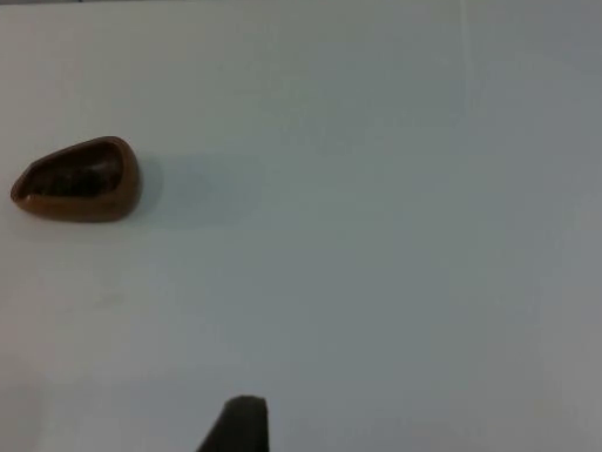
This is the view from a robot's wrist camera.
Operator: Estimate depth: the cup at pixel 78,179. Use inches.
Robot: Approximately 21.9 inches.
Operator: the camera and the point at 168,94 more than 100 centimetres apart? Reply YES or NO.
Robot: NO
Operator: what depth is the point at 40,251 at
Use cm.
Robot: Close to 52.5 centimetres.
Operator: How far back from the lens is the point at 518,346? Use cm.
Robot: Around 44.0 centimetres.
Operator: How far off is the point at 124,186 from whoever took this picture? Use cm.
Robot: The depth is 53.1 centimetres.
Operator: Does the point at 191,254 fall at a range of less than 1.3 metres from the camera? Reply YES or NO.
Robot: YES
